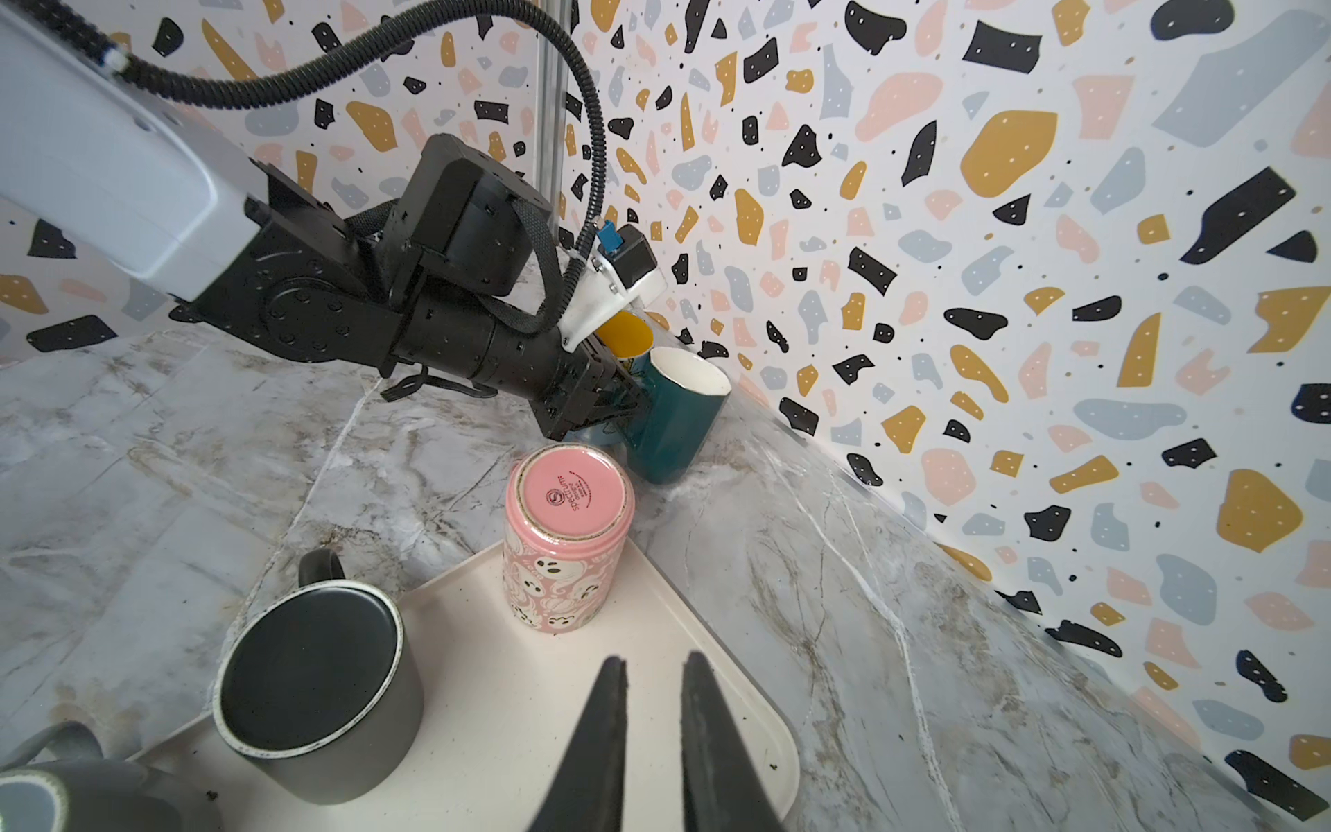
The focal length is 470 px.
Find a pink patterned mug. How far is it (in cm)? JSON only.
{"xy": [569, 539], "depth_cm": 28.6}
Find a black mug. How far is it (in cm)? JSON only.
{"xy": [317, 685], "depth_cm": 23.2}
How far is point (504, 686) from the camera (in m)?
0.33
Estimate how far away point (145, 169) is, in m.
0.18
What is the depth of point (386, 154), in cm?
61.0
